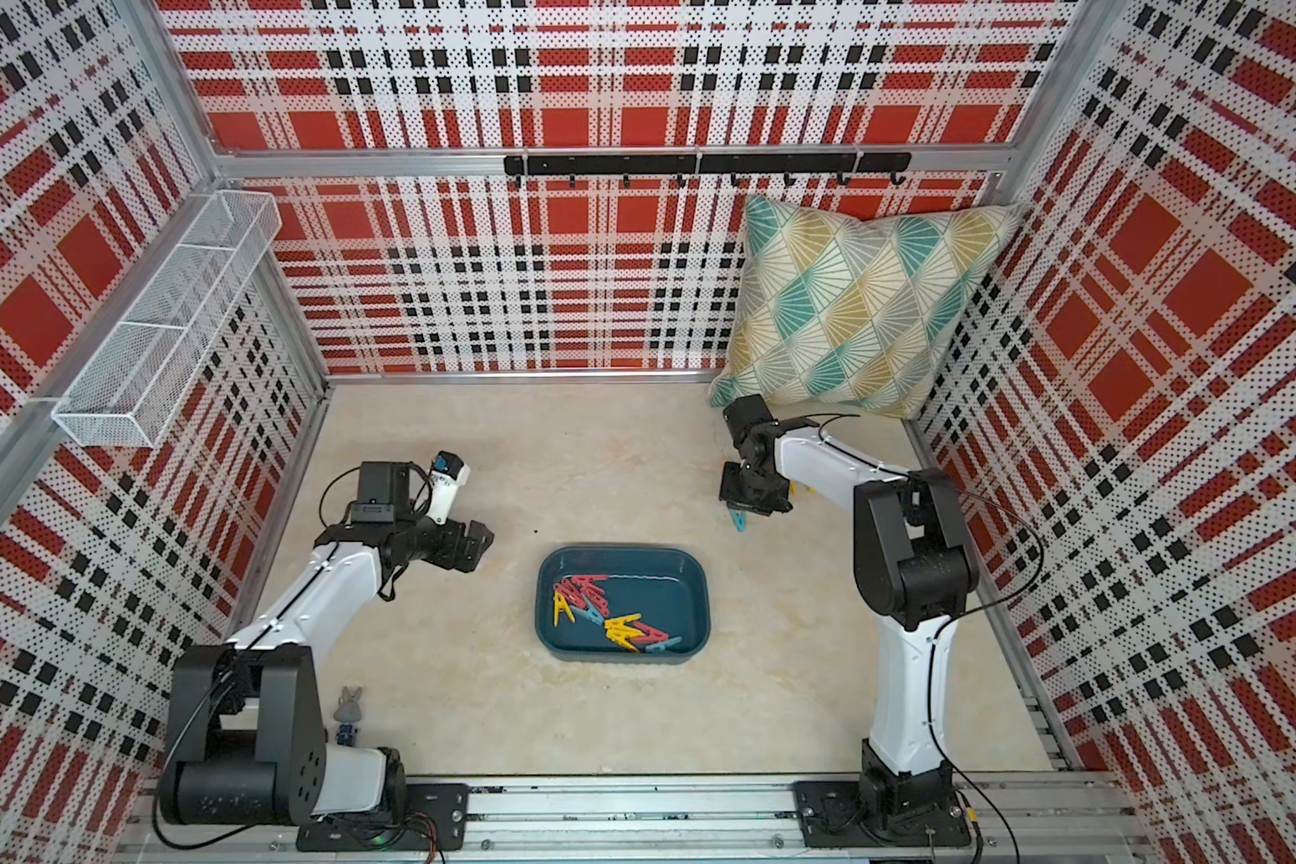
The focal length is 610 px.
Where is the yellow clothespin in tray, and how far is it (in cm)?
(619, 630), 89.7 cm
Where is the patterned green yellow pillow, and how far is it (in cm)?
(840, 313), 96.4 cm
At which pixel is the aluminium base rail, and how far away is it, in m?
(567, 852), 0.735 m
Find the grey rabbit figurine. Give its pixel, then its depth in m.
(348, 711), 0.814 m
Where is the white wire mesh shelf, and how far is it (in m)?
(133, 385), 0.705 m
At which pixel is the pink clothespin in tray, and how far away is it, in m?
(580, 590), 0.936 m
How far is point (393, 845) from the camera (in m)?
0.724
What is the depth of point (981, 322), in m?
1.033
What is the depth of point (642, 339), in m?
1.254
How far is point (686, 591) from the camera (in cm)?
93.9
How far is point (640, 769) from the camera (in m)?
0.788
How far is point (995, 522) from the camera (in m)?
1.003
